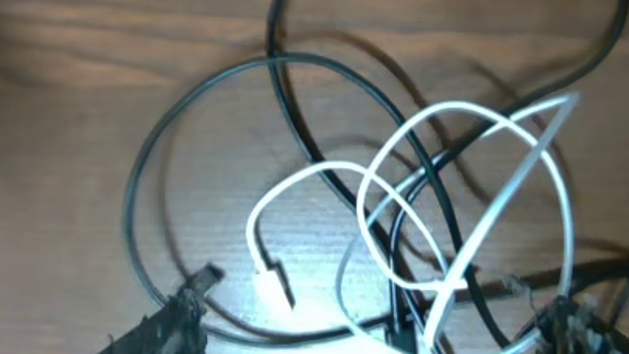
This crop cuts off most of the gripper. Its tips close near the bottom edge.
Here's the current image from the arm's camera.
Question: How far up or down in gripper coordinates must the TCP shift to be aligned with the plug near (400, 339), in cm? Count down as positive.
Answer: 12.7

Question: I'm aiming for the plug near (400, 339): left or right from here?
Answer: right

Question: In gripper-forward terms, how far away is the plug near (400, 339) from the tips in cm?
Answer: 13.8

